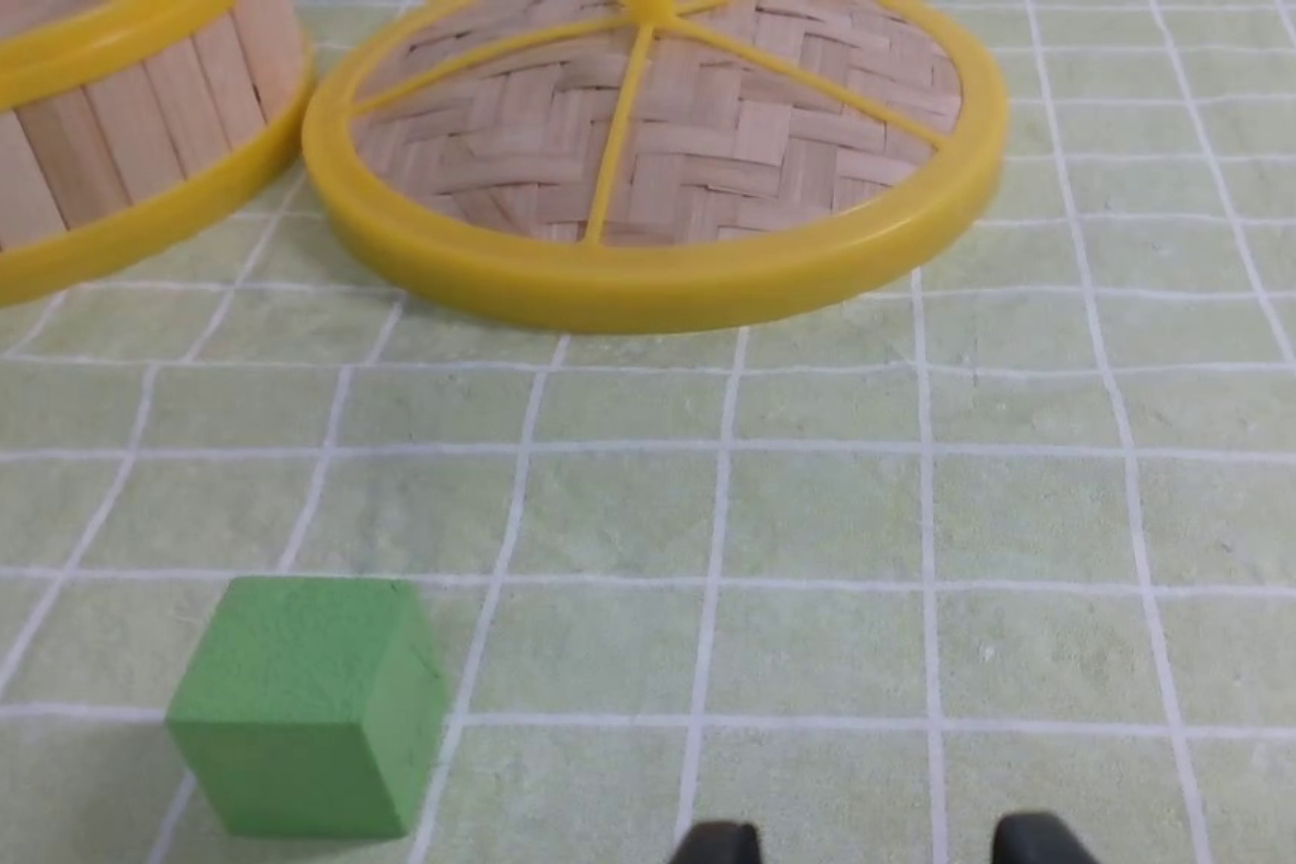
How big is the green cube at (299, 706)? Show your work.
Actual span ≈ 5.0 cm
Edge pixels: (171, 704), (444, 710)
Span in the image = √((444 - 171)² + (710 - 704)²) = 273 px
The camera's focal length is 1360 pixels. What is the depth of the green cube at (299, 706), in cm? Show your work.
Depth = focal length · actual span / span in the image = 1360 · 5.0 / 273 = 24.9 cm
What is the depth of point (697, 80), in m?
0.41
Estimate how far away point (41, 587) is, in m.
0.30
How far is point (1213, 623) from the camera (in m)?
0.29
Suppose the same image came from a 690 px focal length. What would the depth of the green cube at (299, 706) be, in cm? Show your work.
Depth = focal length · actual span / span in the image = 690 · 5.0 / 273 = 12.6 cm
